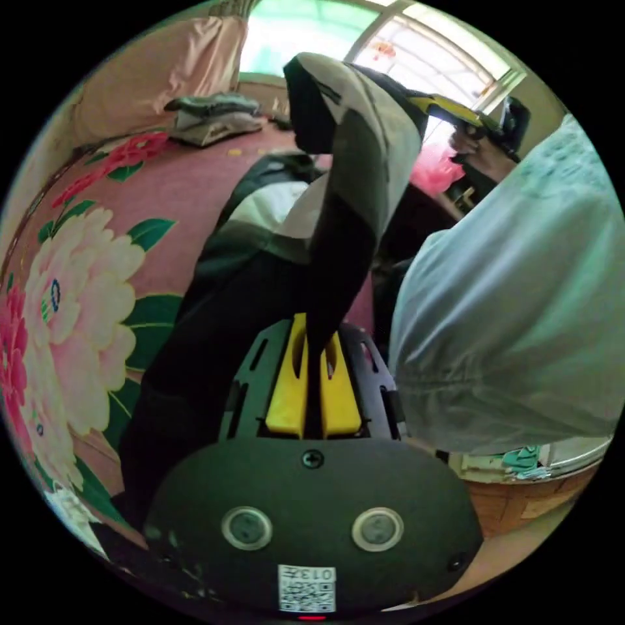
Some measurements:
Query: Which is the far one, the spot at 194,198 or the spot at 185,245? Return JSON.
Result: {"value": "spot at 194,198"}
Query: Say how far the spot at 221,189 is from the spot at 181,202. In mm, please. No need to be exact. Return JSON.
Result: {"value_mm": 133}
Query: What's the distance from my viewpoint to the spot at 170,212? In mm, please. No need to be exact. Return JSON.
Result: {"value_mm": 361}
